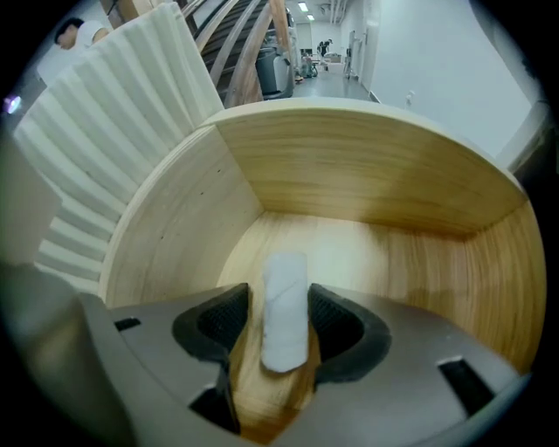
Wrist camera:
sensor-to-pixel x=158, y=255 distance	6.5 cm.
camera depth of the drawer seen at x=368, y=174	6.8 cm.
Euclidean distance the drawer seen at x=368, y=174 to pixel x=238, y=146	8.2 cm.
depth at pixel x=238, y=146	7.5 cm.
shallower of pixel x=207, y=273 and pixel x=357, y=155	Pixel x=357, y=155.
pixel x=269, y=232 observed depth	13.7 cm.
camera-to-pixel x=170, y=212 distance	6.6 cm.
